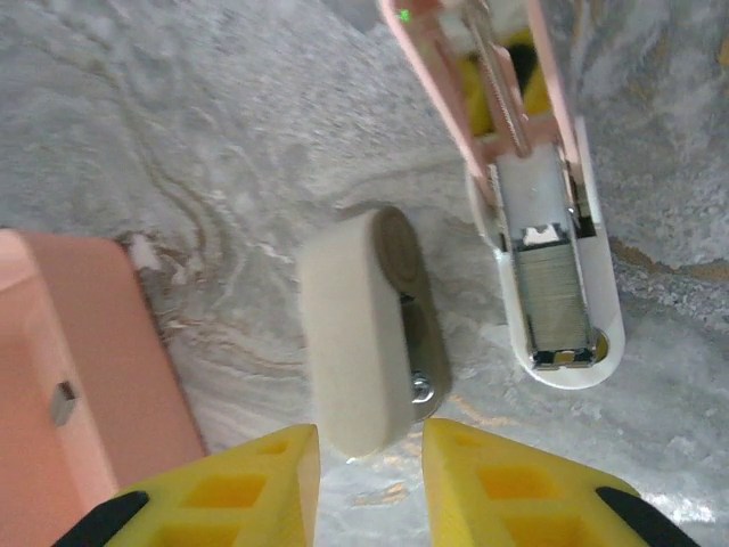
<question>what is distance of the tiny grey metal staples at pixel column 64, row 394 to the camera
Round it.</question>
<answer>24 cm</answer>
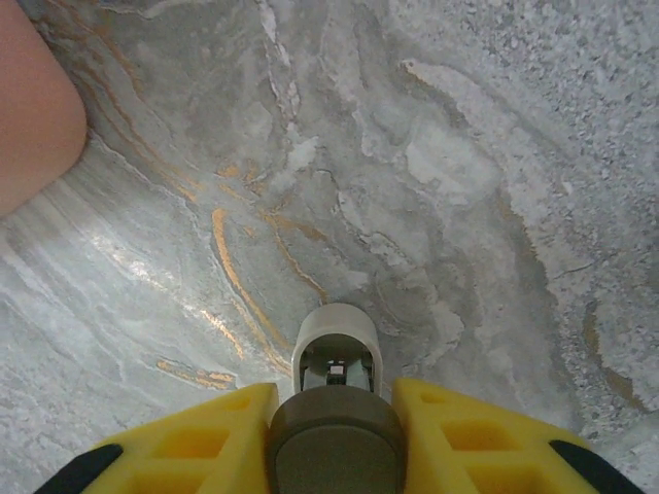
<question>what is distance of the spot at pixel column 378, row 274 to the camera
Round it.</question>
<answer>11 cm</answer>
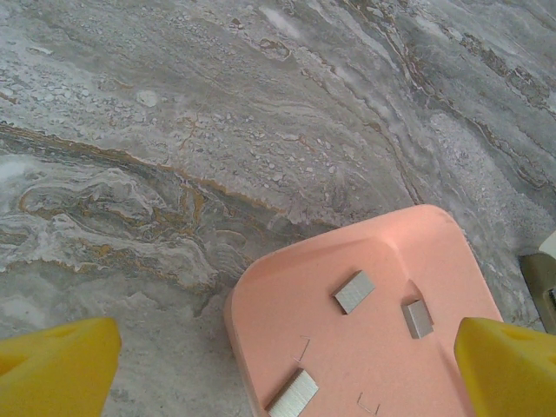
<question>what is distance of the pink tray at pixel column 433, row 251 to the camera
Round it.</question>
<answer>19 cm</answer>
